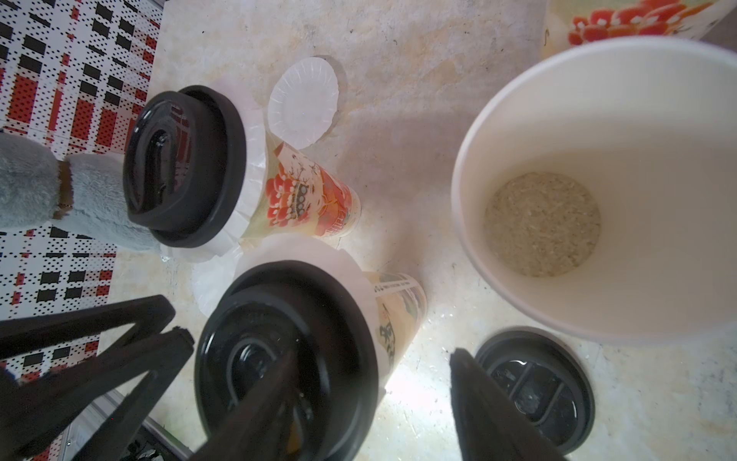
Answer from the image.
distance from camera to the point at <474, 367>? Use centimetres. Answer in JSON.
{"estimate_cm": 8.2}
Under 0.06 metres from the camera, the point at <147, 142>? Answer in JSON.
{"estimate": false}
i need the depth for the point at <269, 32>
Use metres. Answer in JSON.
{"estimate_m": 0.396}
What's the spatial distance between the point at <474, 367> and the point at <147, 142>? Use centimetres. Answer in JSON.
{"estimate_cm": 19.5}
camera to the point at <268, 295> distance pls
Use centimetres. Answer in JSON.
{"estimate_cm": 10.1}
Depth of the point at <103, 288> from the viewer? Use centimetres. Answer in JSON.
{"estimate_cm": 54.4}
